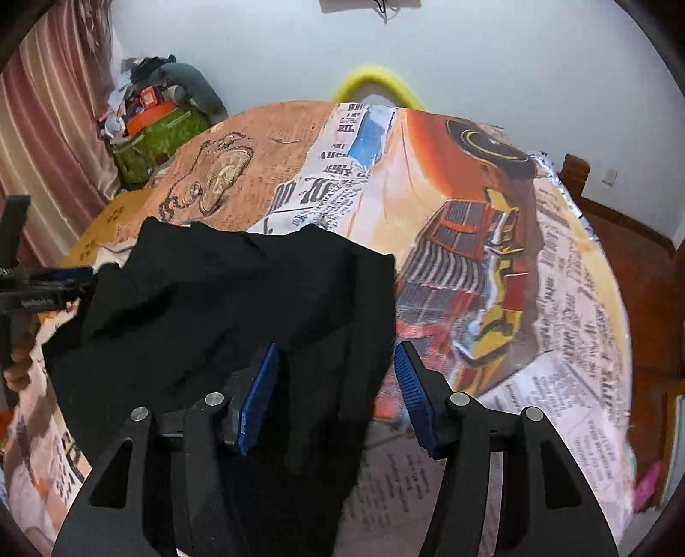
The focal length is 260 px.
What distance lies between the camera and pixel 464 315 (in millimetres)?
132

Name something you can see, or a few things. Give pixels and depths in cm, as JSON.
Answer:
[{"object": "patterned tablecloth", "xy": [492, 265], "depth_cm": 18.3}, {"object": "black garment", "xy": [222, 308], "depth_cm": 15.9}]

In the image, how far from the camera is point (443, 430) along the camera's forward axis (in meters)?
0.064

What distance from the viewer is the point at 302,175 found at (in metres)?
0.329

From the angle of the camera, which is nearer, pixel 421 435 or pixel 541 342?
pixel 421 435

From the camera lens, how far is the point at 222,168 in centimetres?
40.9

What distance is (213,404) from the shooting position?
7.0cm

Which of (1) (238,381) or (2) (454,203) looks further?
(2) (454,203)

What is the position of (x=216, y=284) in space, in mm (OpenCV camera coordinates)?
(-81, -1, 168)

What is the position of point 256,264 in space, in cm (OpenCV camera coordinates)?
(-5.3, -1.4, 17.2)

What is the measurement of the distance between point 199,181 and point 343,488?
20.58 inches

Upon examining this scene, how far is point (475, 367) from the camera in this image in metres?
0.115

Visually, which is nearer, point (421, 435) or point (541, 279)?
point (421, 435)

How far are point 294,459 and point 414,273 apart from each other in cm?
12.1

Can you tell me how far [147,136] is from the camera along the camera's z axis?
3.076 ft

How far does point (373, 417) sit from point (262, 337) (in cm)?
7.3

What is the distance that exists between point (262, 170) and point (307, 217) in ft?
0.650

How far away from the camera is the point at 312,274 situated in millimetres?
153
